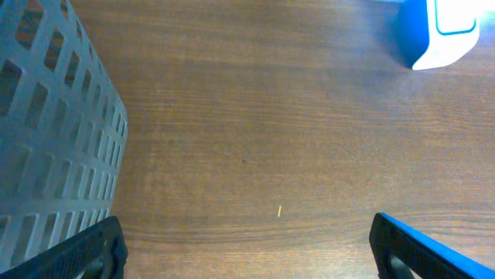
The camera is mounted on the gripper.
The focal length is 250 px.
**Question:** Compute the distance along the gripper's forward axis from the finger tips to the grey slotted basket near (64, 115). Give it in cm. Digits only.
**Answer:** 10.5

**Question:** Sideways move to line up with the grey slotted basket, please. Give it in cm.
**Answer:** left 13.8

**Question:** In the wrist cam view, is the grey slotted basket up or down from where the gripper points, and by how much, in cm?
**Answer:** up 0.7

